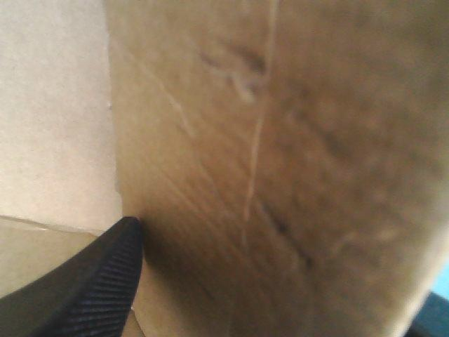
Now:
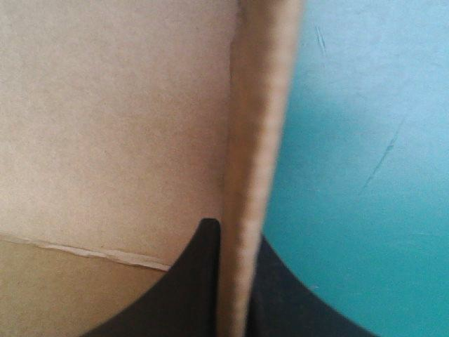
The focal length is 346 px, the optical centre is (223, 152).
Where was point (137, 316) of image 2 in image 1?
on the gripper
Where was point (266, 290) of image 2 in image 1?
on the gripper
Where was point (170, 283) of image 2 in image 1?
on the gripper
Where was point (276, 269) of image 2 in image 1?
on the gripper
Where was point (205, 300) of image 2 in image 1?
on the gripper
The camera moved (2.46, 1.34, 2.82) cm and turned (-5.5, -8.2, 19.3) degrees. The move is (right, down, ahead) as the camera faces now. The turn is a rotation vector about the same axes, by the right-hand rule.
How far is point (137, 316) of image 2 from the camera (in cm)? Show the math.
In image 1: it moves with the camera, so can't triangulate
Depth ≈ 6.5 cm
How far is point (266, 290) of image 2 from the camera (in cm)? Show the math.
In image 1: it moves with the camera, so can't triangulate
Depth ≈ 7.6 cm
